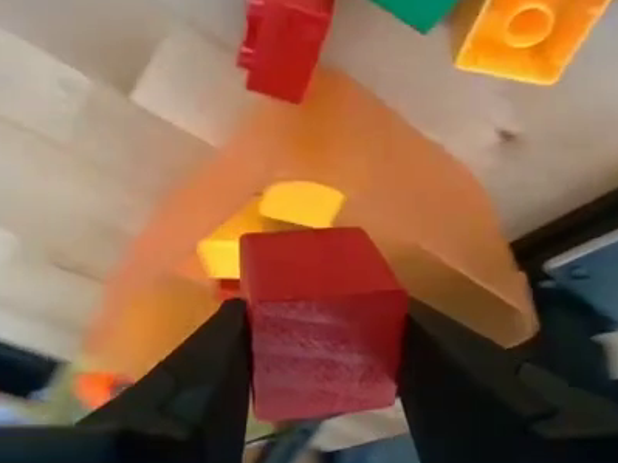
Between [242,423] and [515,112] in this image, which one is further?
[515,112]

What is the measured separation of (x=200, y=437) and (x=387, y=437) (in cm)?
46.8

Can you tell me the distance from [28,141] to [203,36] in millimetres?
110

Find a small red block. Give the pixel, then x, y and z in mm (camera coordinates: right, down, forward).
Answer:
(321, 321), at (2, 17, 94)

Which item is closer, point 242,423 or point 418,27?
point 242,423

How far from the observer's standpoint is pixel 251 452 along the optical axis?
1.195 ft

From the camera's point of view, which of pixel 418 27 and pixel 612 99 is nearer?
pixel 418 27

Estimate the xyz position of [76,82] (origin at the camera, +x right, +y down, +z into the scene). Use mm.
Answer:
(-97, -62, 203)

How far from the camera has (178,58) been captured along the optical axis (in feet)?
0.63

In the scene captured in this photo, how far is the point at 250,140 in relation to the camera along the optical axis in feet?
0.64

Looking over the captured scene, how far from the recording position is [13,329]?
398 mm

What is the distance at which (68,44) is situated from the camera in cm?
19.0

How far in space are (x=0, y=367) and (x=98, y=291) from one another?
0.667 feet

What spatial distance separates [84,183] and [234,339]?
0.661ft

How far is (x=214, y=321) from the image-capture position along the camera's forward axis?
3.55 inches

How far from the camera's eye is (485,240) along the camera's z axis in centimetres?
19.1

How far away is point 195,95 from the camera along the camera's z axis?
20.4 cm

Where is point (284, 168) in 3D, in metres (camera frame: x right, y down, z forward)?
(-0.008, -0.020, 0.160)
